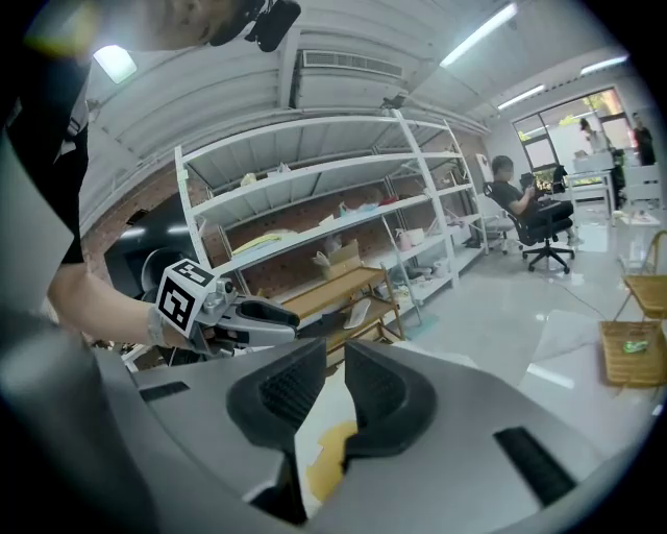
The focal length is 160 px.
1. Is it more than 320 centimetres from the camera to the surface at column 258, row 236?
No
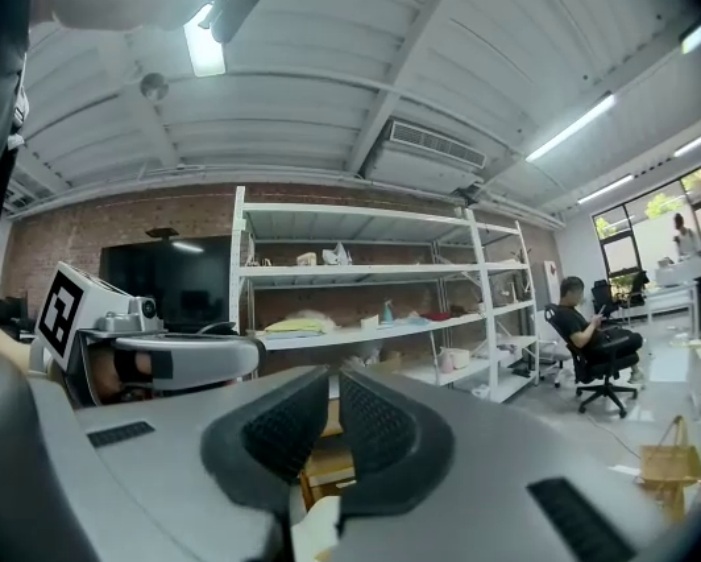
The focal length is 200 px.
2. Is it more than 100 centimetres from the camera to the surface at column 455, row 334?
Yes
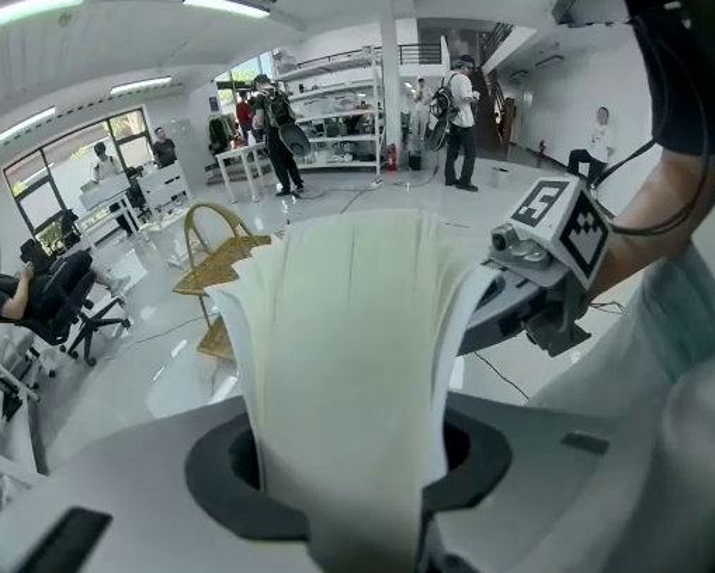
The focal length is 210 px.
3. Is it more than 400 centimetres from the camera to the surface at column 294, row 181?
No
